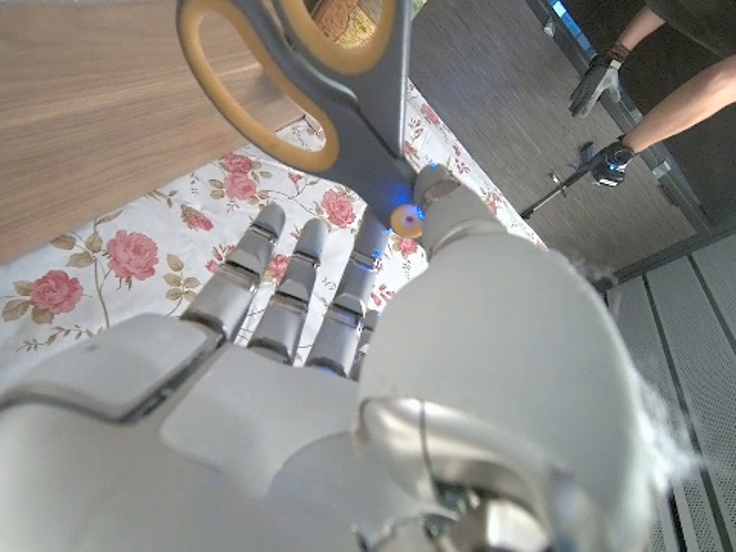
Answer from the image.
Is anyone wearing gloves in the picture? Yes, the person in the background
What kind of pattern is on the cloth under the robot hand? Pink flowers with leaves on white
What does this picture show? A pale robot hand is next to a pair of grey and yellow scissors above a floral cloth, with a person's gloved hands in the background.
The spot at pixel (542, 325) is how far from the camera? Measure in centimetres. About 5.9 cm
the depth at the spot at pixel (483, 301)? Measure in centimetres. About 6.3 cm
